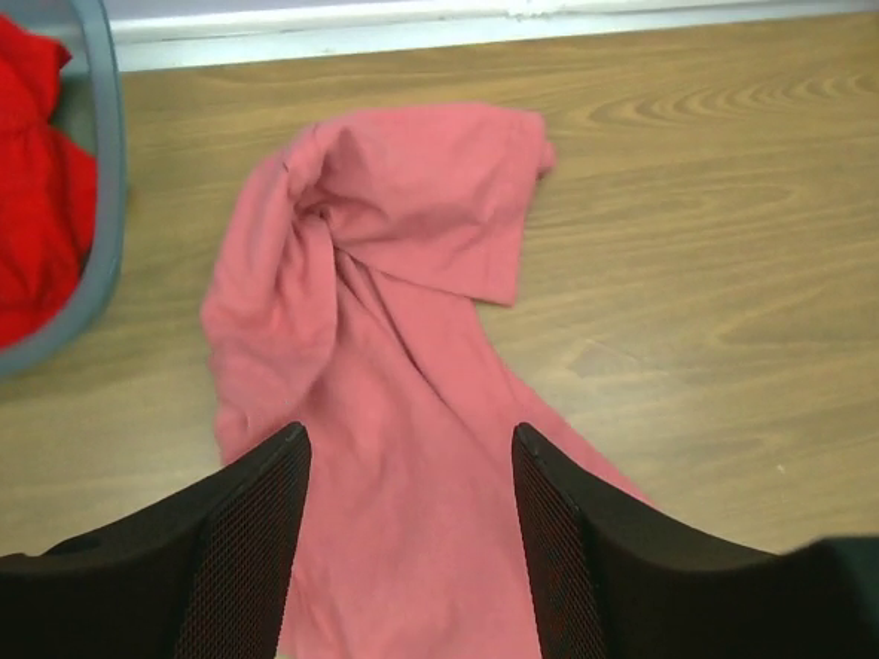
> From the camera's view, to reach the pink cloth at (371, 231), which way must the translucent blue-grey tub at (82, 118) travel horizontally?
right
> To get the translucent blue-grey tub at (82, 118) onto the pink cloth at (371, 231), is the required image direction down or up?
down
